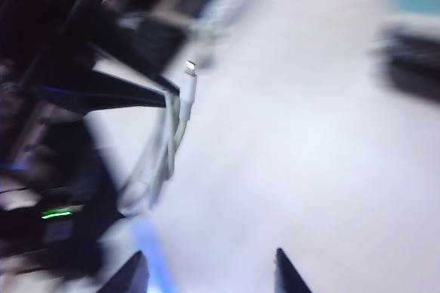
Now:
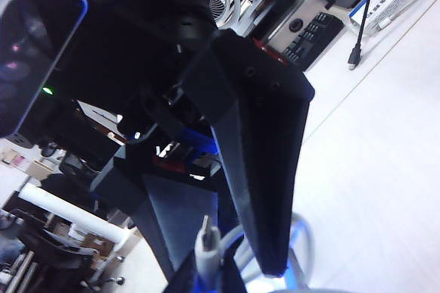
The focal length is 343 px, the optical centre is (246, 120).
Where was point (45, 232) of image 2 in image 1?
out of view
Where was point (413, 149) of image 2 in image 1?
[247, 138]
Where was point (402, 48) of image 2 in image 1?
[235, 52]
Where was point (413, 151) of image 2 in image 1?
[246, 140]
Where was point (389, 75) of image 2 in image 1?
[226, 76]
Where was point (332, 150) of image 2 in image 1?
[183, 152]
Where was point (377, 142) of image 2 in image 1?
[219, 138]
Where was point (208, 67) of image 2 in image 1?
moved
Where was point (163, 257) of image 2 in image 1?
moved
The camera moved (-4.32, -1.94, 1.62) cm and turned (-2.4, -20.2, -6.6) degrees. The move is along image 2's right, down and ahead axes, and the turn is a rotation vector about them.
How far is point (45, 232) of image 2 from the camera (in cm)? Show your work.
Match in image 1: out of view, so can't triangulate
Estimated depth ≈ 342.7 cm
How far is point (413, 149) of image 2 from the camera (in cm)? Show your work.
Match in image 1: (247, 138)
Lens distortion: small
Corrected for the turn = (247, 138) rotated by (2.4, 20.2, 6.6) degrees = (372, 132)
Disparity in x = 372 − 413 = -41 px
Pixels from centre = 372 − 246 = 126 px
Depth = (focal length × move right − pixels from centre × move ahead) ÷ disparity = (343 × (-4.32) − 126 × 1.62) ÷ (-41) = (-1481.76 − 204.12) ÷ (-41) = -1685.88 ÷ (-41) = 41.1 cm
